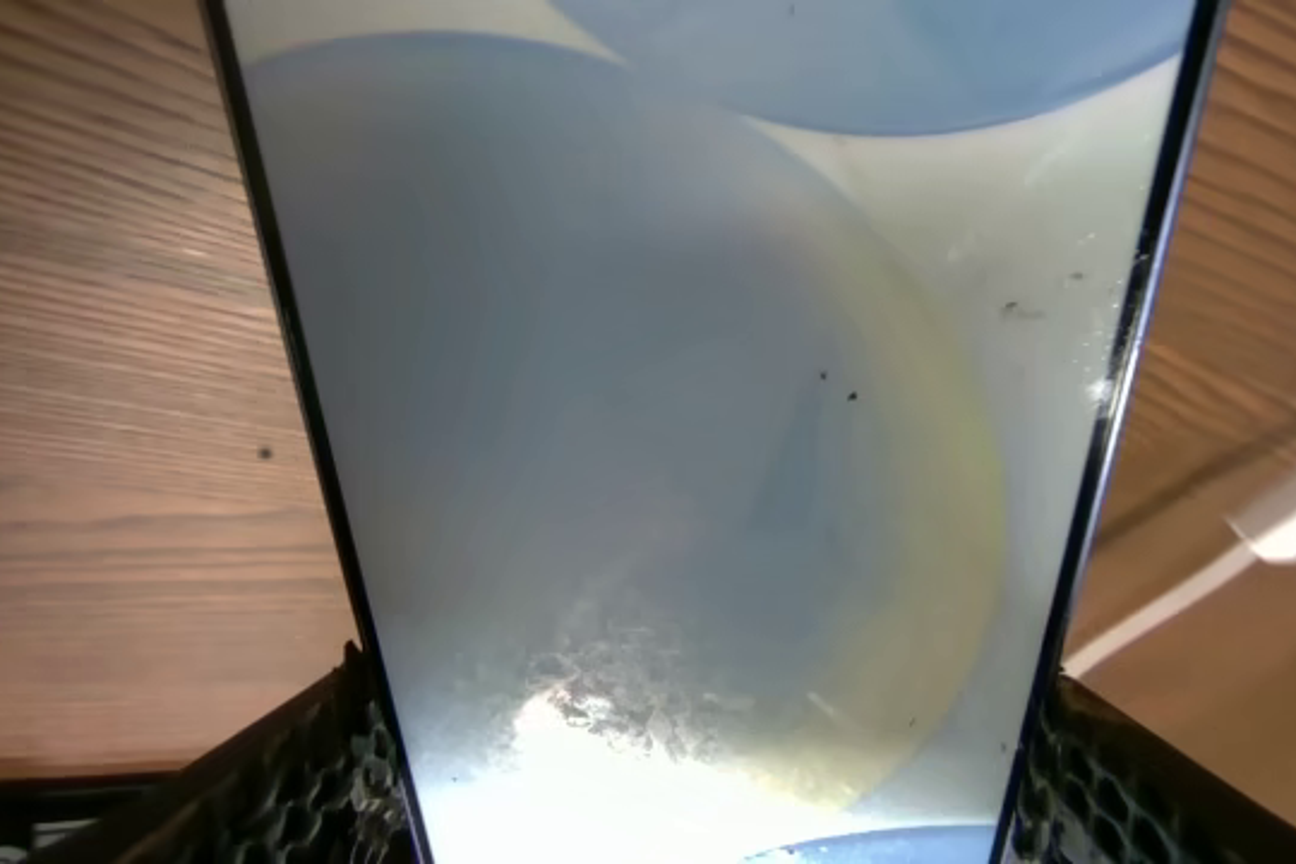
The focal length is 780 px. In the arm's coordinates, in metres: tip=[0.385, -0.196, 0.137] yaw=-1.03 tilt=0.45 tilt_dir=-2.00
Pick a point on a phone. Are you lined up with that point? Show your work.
Phone: at (714, 253)
Where the gripper would land: (711, 708)
Error right in the picture ≈ 0.005 m
Error up in the picture ≈ 0.054 m
Picture right, in the arm's axes = (cos(yaw), sin(yaw)) = (cos(-1.03), sin(-1.03)) = (0.515, -0.857)
Picture up, in the arm's axes = (-sin(yaw), cos(yaw)) = (0.857, 0.515)
Move = error right * picture right + error up * picture up = 0.005 * (0.515, -0.857) + 0.054 * (0.857, 0.515) = (0.049, 0.024) m
New position = tip + move = (0.385, -0.196) + (0.049, 0.024) = (0.434, -0.172) m
Length of the move = sqrt(0.049^2 + 0.024^2) = 0.055 m
Lined up (within 0.02 m)? 0.055 >= 0.02, so no
